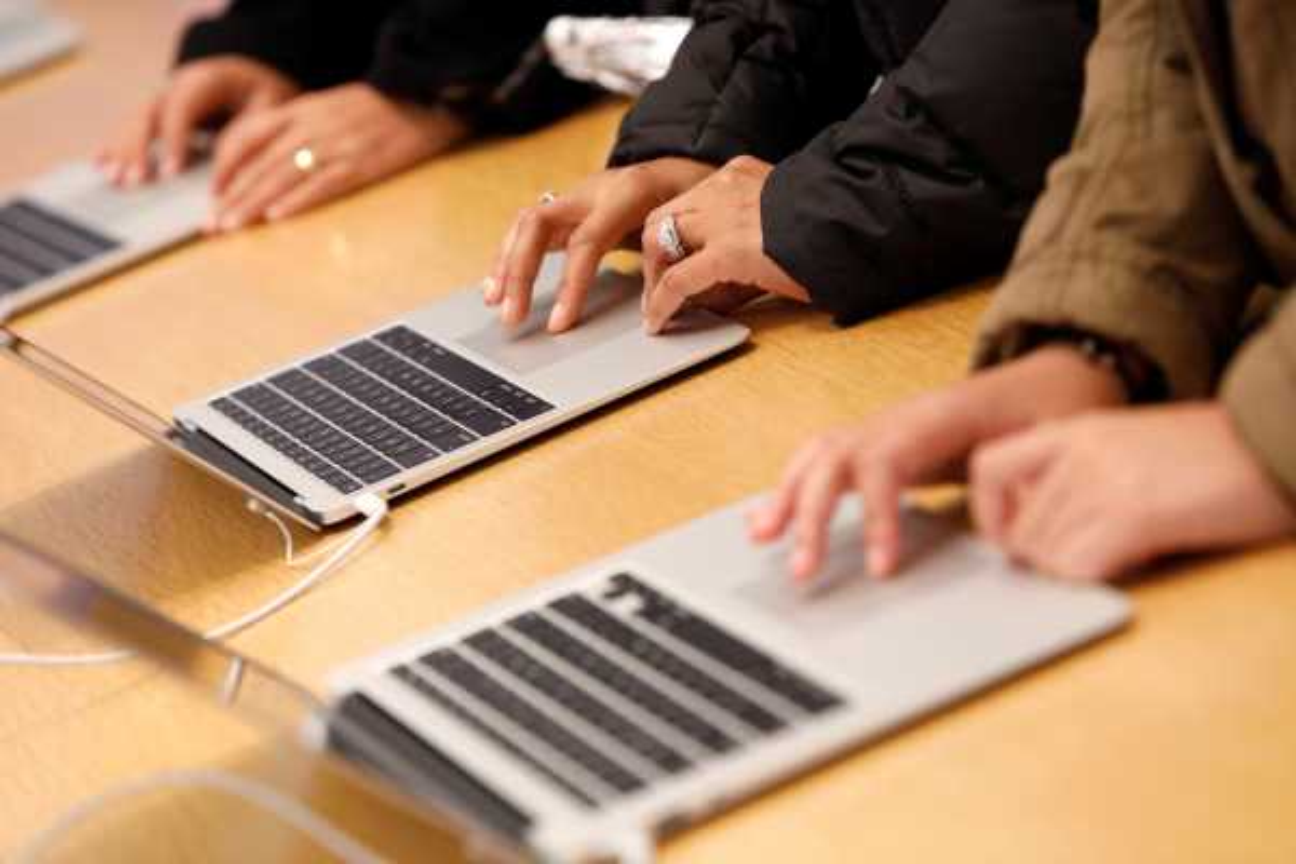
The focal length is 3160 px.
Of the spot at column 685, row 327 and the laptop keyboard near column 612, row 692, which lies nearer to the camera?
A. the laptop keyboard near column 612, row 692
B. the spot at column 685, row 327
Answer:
A. the laptop keyboard near column 612, row 692
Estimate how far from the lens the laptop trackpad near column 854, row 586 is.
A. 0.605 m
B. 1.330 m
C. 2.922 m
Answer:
B. 1.330 m
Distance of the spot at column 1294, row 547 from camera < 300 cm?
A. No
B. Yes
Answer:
B. Yes
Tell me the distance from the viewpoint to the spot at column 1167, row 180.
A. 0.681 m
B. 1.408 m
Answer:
B. 1.408 m
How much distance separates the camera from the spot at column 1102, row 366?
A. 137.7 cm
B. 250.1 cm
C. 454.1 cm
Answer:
A. 137.7 cm
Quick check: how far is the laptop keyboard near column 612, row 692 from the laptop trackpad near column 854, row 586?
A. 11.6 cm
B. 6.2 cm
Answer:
A. 11.6 cm
